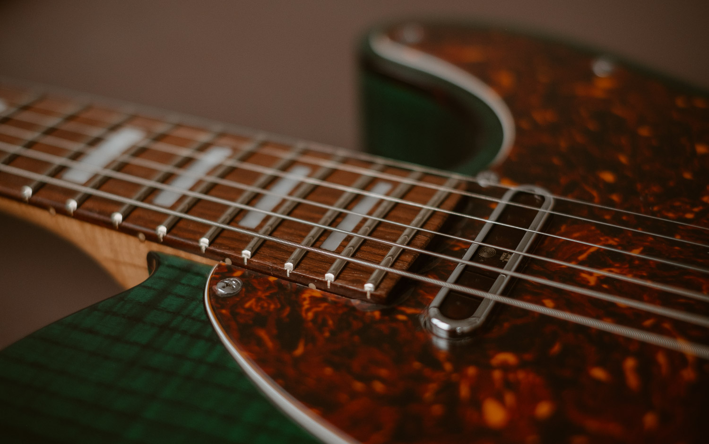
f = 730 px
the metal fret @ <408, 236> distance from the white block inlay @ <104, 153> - 12.2 cm
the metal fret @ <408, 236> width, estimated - 0.3 cm
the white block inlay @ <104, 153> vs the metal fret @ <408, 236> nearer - the metal fret
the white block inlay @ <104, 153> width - 0.8 cm
